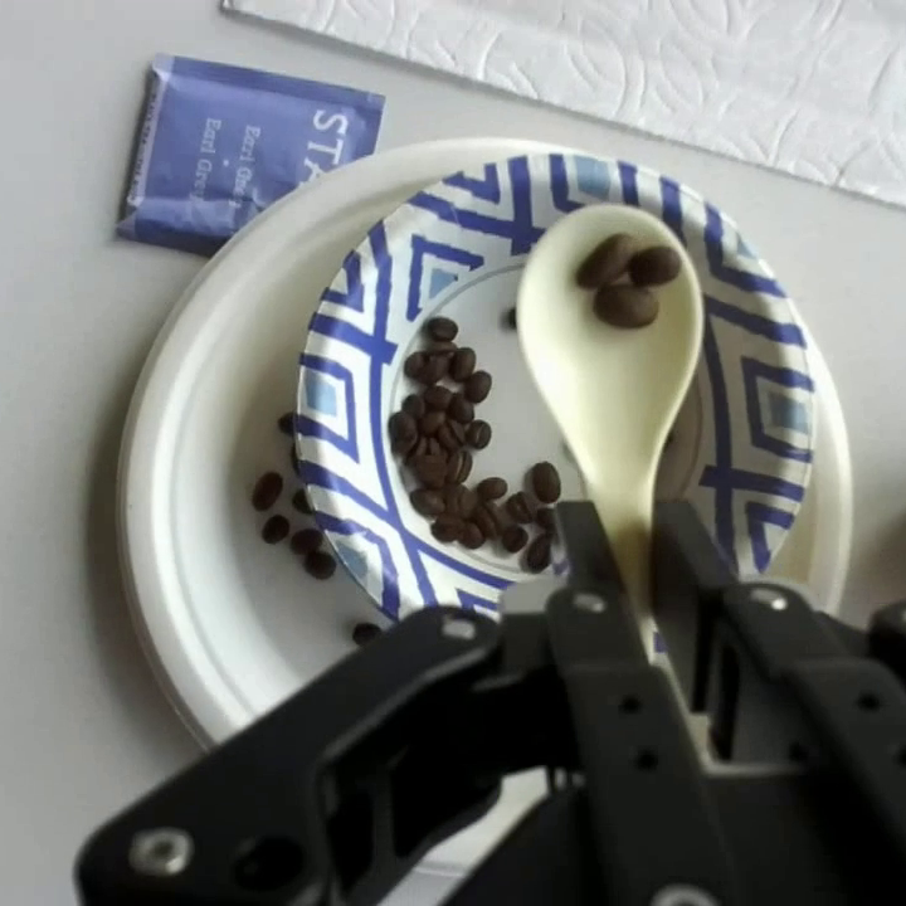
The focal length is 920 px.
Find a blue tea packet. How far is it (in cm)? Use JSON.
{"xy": [247, 130], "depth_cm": 29.7}
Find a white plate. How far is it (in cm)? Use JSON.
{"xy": [240, 620], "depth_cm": 29.5}
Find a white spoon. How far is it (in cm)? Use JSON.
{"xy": [610, 373], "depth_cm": 17.1}
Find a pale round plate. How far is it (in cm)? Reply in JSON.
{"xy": [437, 259], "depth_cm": 26.9}
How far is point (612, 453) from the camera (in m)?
0.17
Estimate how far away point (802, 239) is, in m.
0.30
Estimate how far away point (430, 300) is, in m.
0.28
